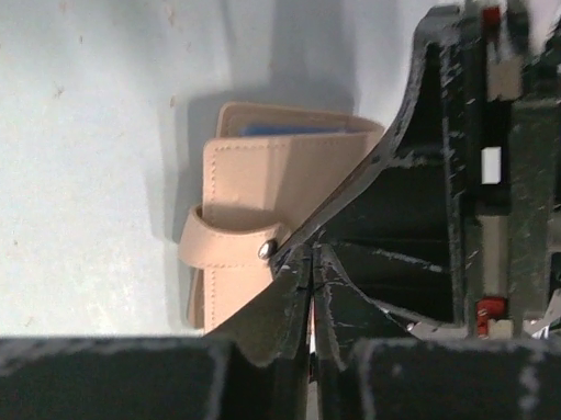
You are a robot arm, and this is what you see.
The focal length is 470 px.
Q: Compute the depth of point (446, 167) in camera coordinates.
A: The z-distance from the camera to point (446, 167) is 5.3 in.
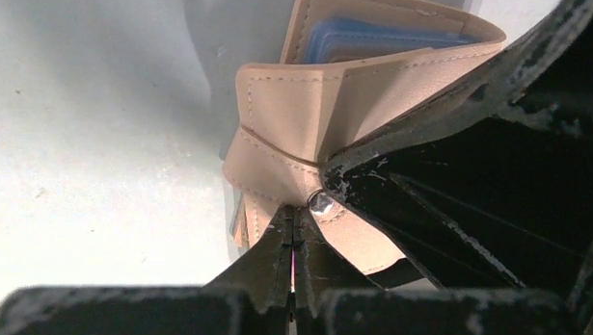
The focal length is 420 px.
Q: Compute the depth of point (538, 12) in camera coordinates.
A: The z-distance from the camera to point (538, 12) is 5.7 in.
